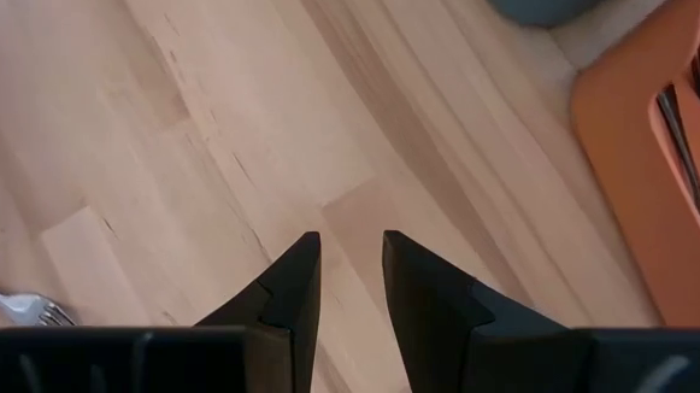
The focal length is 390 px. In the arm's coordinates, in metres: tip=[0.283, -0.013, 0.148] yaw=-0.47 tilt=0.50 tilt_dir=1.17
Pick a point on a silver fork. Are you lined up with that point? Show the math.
Silver fork: at (30, 309)
Spot straight below the gripper: (342, 236)
Offset right in the image ≈ -0.213 m
Offset up in the image ≈ -0.050 m
Image right, in the arm's axes = (cos(yaw), sin(yaw)) = (cos(-0.47), sin(-0.47)) = (0.892, -0.453)
Image up, in the arm's axes = (-sin(yaw), cos(yaw)) = (0.453, 0.892)
Move = offset right × image right + offset up × image up = -0.213 × (0.892, -0.453) + (-0.050) × (0.453, 0.892) = (-0.213, 0.052) m
Goal = tip + move = (0.283, -0.013) + (-0.213, 0.052) = (0.070, 0.039) m
Distance to move = √((-0.213)² + 0.052²) = 0.219 m
Lined up (within 0.02 m)? 0.219 ≥ 0.02, so no
